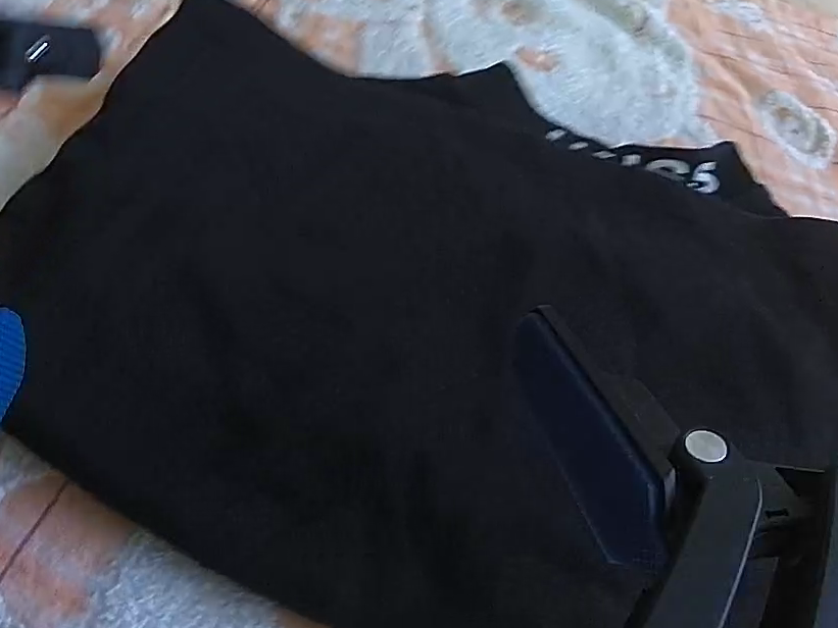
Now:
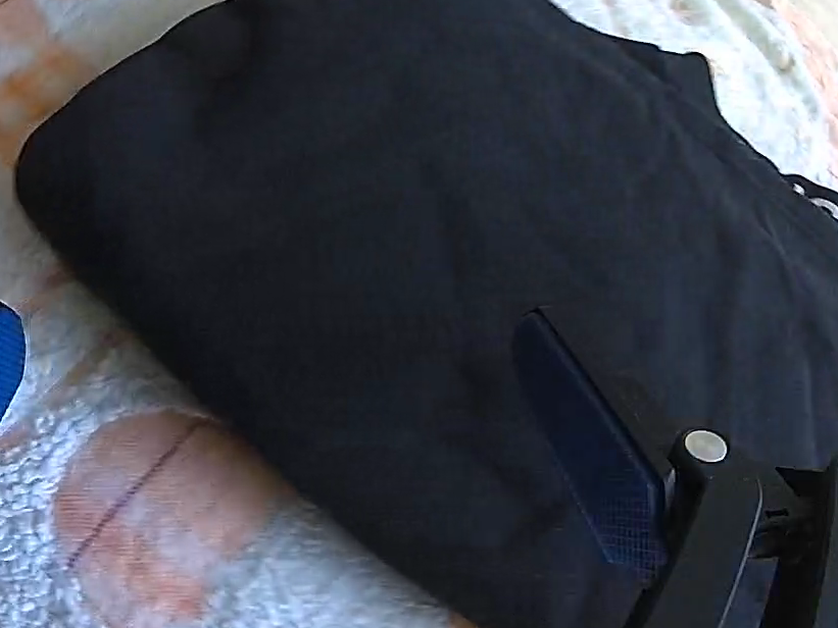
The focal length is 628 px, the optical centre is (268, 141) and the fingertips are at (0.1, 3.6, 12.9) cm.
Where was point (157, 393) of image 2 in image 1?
[39, 466]
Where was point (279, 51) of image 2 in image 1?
[87, 200]
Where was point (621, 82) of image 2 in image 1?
[400, 125]
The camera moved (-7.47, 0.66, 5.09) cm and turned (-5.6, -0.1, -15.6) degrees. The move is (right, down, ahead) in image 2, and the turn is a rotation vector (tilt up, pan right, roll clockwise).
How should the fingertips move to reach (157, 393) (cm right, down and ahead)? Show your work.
Match in image 1: (39, 466)
Lens distortion: too large to triangulate
Estimated depth ≈ 13.9 cm
Right of the camera ≈ -2.6 cm
Down from the camera ≈ 6.0 cm
Offset = (right, down, depth) − fingertips = (-2.6, 6.0, 13.9) − (0.1, 3.6, 12.9) = (-2.7, 2.4, 1.0) cm
Between the fingers? no
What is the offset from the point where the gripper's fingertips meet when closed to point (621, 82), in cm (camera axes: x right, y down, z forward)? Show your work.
Match in image 1: (400, 125)
Lens distortion: too large to triangulate
Estimated depth ≈ 21.0 cm
Right of the camera ≈ 13.4 cm
Down from the camera ≈ -2.2 cm
Offset = (right, down, depth) − fingertips = (13.4, -2.2, 21.0) − (0.1, 3.6, 12.9) = (13.3, -5.8, 8.1) cm
Between the fingers? no
